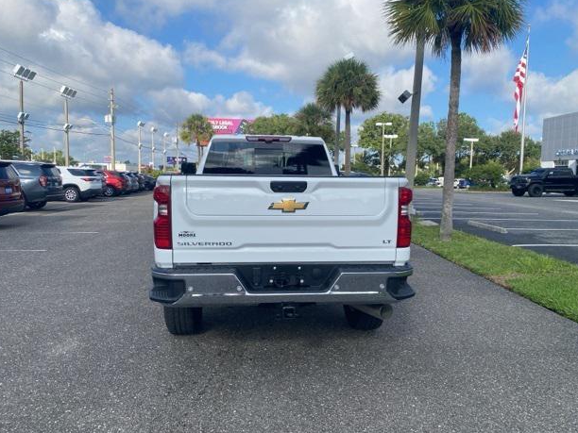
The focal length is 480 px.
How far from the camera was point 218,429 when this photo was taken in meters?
3.06

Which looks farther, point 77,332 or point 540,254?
point 540,254

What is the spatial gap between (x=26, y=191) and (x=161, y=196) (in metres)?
15.0

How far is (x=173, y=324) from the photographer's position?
180 inches

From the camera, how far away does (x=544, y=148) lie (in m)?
54.1

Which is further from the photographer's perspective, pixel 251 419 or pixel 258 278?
pixel 258 278

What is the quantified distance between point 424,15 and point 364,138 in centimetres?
6241

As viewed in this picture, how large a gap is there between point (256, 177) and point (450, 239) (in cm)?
806

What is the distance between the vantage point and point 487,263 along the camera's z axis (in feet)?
27.0

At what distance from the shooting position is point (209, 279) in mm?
3723

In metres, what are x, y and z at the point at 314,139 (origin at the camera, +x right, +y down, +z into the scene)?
(0.33, -0.98, 6.07)

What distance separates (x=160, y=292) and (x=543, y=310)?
458 centimetres

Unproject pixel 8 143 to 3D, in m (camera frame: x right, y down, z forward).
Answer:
(-20.27, -5.26, 34.62)

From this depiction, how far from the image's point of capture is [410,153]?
588 inches

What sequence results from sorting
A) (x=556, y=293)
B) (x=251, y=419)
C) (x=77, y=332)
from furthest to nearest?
1. (x=556, y=293)
2. (x=77, y=332)
3. (x=251, y=419)

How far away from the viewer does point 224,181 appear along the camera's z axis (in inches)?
147

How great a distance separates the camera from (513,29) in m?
9.97

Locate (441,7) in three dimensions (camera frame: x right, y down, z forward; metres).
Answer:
(3.22, -4.43, 10.11)

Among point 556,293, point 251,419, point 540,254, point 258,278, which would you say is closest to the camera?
point 251,419

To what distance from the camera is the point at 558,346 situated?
181 inches

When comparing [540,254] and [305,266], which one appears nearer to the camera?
[305,266]

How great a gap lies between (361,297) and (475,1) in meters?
8.36

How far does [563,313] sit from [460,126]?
7145cm
